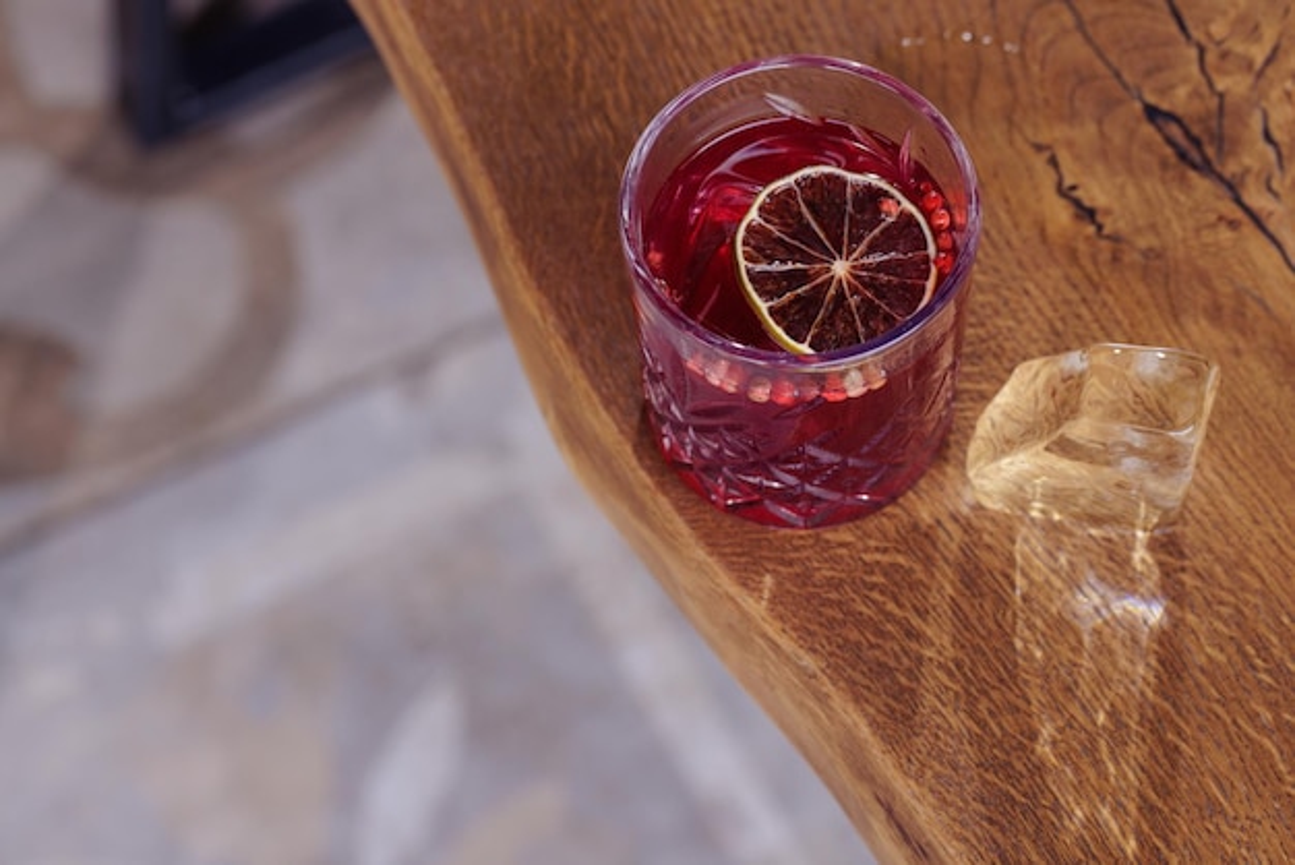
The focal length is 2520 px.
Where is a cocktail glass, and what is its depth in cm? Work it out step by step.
Position in the image: (774, 392)
Endpoints: (795, 524), (799, 56)
Span in the image = sqrt((799 - 795)^2 + (524 - 56)^2) = 468 px
True span: about 11.1 cm
Depth = focal length * true span / span in the image = 2520 * 11.1 / 468 = 59.8 cm
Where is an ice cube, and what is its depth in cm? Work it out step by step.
Position in the image: (1095, 435)
Endpoints: (967, 470), (1213, 400)
Span in the image = sqrt((1213 - 967)^2 + (470 - 400)^2) = 256 px
True span: about 6.2 cm
Depth = focal length * true span / span in the image = 2520 * 6.2 / 256 = 61.0 cm
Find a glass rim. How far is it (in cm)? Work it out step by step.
Position in the image: (785, 356)
Endpoints: (623, 203), (979, 224)
Span in the image = sqrt((979 - 623)^2 + (224 - 203)^2) = 357 px
True span: about 8.2 cm
Depth = focal length * true span / span in the image = 2520 * 8.2 / 357 = 57.9 cm
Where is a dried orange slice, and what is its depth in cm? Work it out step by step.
Position in the image: (834, 259)
Endpoints: (737, 261), (936, 253)
Span in the image = sqrt((936 - 737)^2 + (261 - 253)^2) = 199 px
True span: about 4.6 cm
Depth = focal length * true span / span in the image = 2520 * 4.6 / 199 = 58.3 cm
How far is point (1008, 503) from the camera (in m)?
0.63
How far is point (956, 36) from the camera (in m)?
0.67
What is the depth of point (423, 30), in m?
0.68
